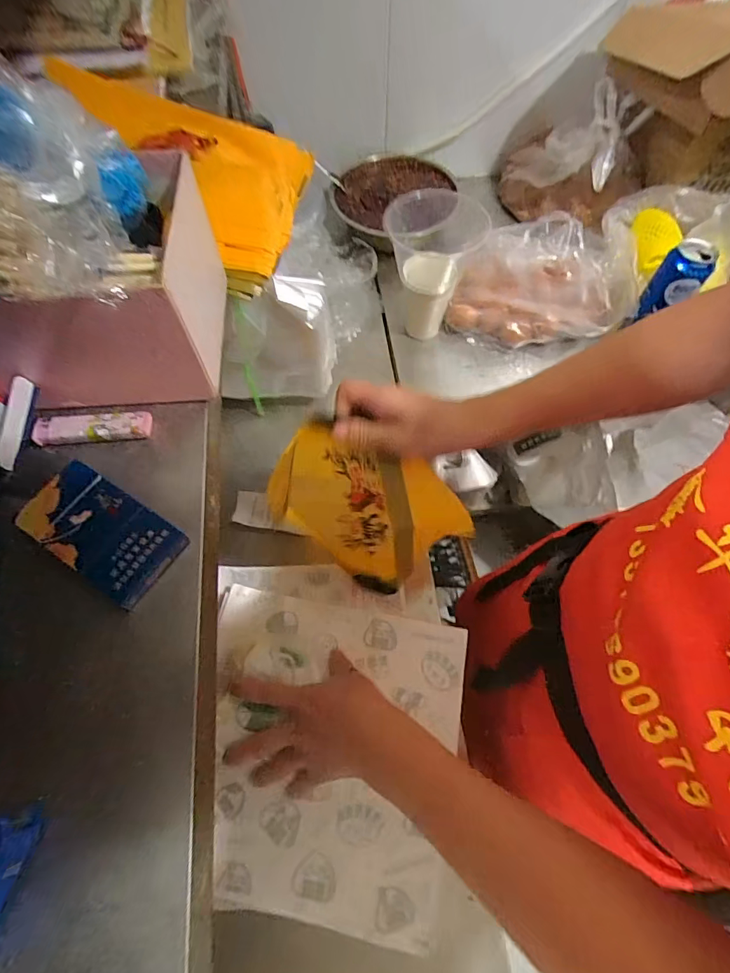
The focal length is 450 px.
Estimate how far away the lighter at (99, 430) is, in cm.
32.7
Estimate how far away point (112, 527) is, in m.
0.285
